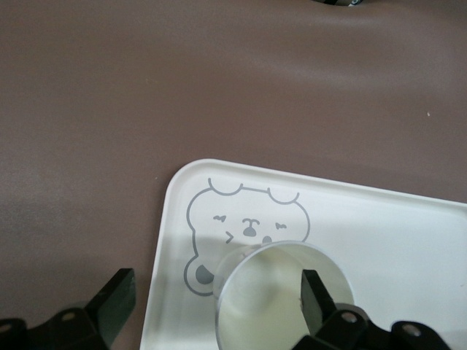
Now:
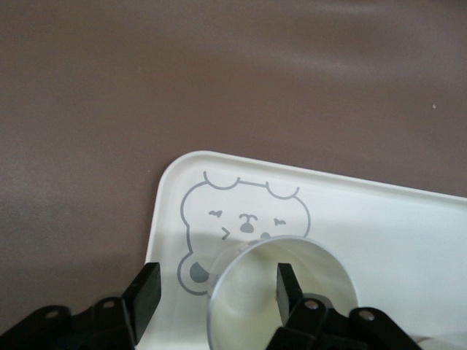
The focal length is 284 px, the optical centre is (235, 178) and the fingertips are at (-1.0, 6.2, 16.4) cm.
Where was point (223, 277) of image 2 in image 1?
[229, 280]
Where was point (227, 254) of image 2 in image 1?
[231, 257]
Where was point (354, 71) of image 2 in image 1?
[351, 81]
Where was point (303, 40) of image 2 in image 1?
[303, 52]
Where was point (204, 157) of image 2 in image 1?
[209, 164]
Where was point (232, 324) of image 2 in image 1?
[235, 323]
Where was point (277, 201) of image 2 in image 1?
[278, 206]
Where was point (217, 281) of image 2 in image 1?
[224, 284]
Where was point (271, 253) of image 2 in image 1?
[273, 256]
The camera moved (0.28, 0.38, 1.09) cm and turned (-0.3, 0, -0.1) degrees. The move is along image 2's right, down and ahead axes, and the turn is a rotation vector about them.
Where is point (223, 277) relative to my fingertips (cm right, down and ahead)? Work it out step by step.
Same point in image 1: (229, 280)
Lens distortion: small
With the camera's turn undone = (229, 280) rotated by (0.3, 0, 0.1) degrees = (229, 278)
Parallax in x = 229 - 223 = 6 px, too small to triangulate
Estimated depth ≈ 16.1 cm
Right of the camera = (x - centre x) × depth / focal length = (223 - 235) × 16.1 / 284 = -0.7 cm
Down from the camera = (y - centre y) × depth / focal length = (277 - 178) × 16.1 / 284 = 5.6 cm
From the fingertips = (right, down, depth) - fingertips = (-0.7, 5.6, 16.1) - (-1.0, 6.2, 16.4) = (0.3, -0.6, -0.3) cm
If I closed now, would that point be between the fingertips? yes
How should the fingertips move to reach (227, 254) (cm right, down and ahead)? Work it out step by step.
Same point in image 1: (231, 257)
Lens distortion: small
With the camera's turn undone = (231, 257) rotated by (0.3, 0, 0.1) degrees = (231, 255)
Parallax in x = 231 - 227 = 4 px, too small to triangulate
Estimated depth ≈ 20.6 cm
Right of the camera = (x - centre x) × depth / focal length = (227 - 235) × 20.6 / 284 = -0.6 cm
Down from the camera = (y - centre y) × depth / focal length = (254 - 178) × 20.6 / 284 = 5.5 cm
From the fingertips = (right, down, depth) - fingertips = (-0.6, 5.5, 20.6) - (-1.0, 6.2, 16.4) = (0.4, -0.7, 4.2) cm
If I closed now, would that point be between the fingertips? no
